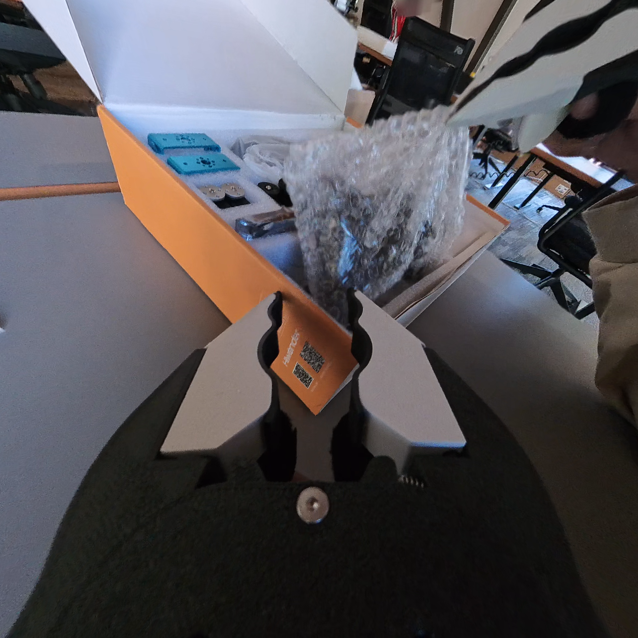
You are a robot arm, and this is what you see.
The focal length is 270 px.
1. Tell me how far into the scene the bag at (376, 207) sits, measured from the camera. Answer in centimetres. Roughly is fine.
17 cm
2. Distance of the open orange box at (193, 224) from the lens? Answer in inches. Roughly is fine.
7 in
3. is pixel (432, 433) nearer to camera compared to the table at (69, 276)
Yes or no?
yes
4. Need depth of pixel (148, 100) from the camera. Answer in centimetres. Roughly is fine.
24 cm
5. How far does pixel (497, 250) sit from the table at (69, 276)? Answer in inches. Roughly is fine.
112 in
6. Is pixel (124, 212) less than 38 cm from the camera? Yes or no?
yes
